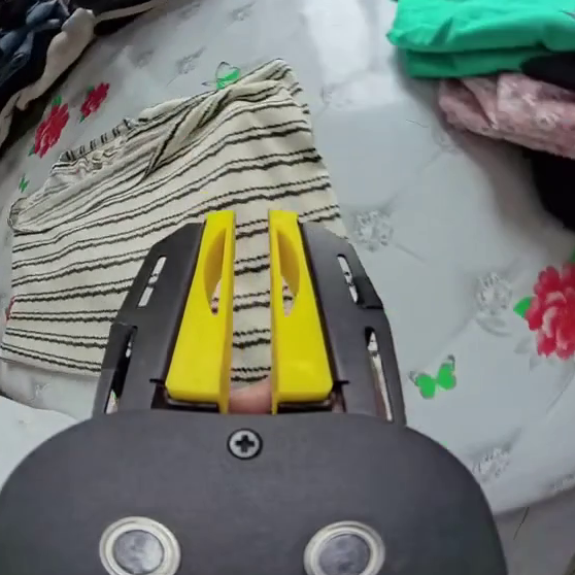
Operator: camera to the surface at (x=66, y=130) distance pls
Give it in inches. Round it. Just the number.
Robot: 14
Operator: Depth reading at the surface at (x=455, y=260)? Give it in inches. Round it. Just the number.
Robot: 8
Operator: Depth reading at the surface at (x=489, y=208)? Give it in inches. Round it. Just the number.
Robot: 8
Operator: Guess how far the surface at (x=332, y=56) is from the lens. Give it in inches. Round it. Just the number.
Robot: 9
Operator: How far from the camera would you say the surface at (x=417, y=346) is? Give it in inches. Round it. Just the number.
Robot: 8
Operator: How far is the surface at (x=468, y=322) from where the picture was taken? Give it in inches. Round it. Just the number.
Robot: 8
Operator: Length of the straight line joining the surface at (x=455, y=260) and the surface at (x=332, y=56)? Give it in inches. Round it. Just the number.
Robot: 9
